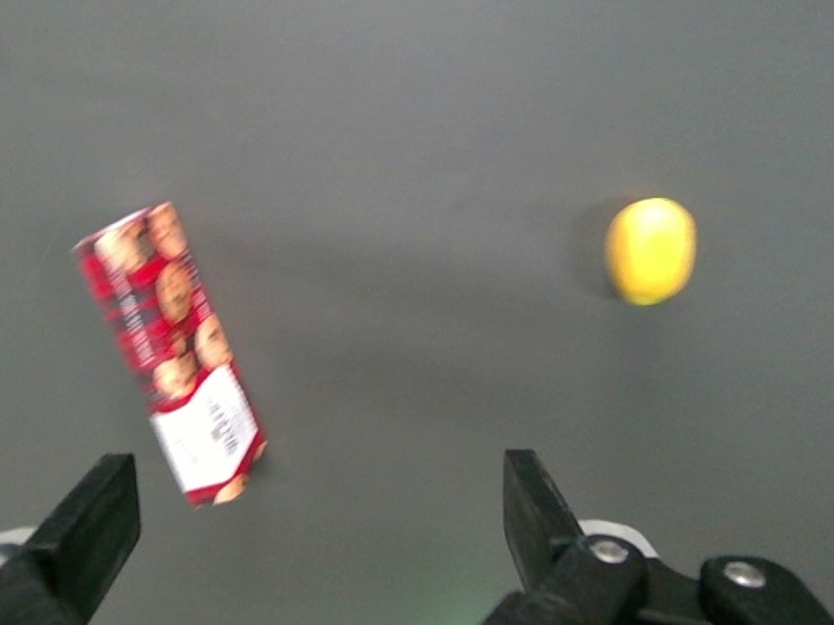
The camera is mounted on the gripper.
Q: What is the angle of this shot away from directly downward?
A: Approximately 20°.
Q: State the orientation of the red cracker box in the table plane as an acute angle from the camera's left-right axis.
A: Approximately 73°.
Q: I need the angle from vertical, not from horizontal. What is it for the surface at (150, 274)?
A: Approximately 15°.
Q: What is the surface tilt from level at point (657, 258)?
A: Approximately 27°.
